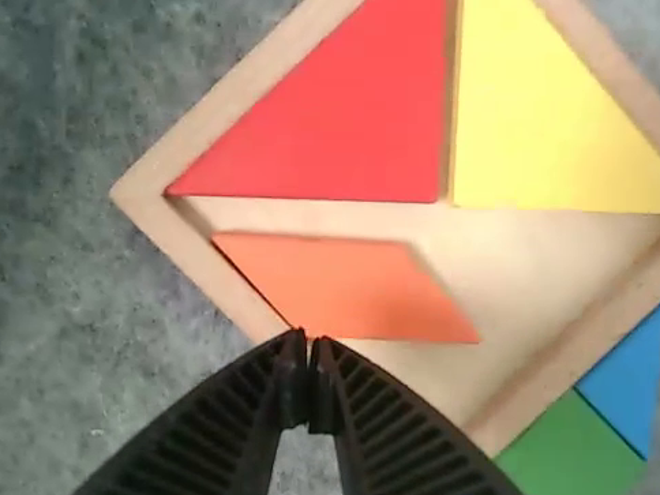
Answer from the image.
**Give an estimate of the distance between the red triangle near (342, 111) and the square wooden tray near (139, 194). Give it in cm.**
It comes to 5.5 centimetres.

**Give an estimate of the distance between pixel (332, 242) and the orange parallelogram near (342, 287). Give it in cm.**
It comes to 1.2 centimetres.

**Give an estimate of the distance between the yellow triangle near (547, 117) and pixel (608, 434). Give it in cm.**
It comes to 8.9 centimetres.

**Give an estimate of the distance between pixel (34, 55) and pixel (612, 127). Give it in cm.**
It comes to 14.9 centimetres.

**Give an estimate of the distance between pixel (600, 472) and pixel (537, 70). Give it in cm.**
It comes to 11.1 centimetres.

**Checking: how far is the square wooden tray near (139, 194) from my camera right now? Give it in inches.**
Around 6.2 inches.

